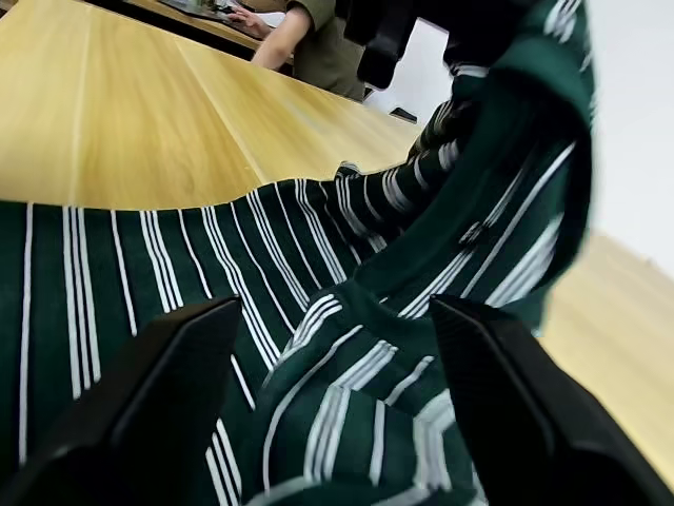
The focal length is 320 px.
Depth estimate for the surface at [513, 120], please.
Approximately 13.7 centimeters.
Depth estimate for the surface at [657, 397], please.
Approximately 26.1 centimeters.
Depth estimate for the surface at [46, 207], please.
Approximately 18.6 centimeters.
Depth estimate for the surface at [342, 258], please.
Approximately 24.3 centimeters.
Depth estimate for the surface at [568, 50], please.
Approximately 12.7 centimeters.
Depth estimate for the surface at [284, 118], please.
Approximately 49.8 centimeters.
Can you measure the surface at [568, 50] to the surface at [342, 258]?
Roughly 16.5 centimeters in a straight line.
